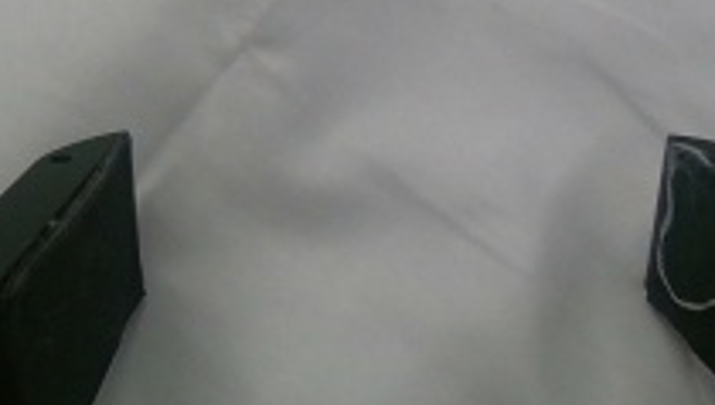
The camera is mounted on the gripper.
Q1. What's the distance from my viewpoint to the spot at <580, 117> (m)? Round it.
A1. Depth: 0.11 metres.

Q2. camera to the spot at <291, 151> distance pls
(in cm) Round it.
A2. The spot at <291, 151> sits about 10 centimetres away.

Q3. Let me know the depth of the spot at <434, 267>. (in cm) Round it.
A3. Looks like 10 centimetres.

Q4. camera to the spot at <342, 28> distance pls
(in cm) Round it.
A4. Estimated at 11 centimetres.

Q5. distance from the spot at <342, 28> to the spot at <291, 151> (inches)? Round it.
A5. Roughly 1 inch.

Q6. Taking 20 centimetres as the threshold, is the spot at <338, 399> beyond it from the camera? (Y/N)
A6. N

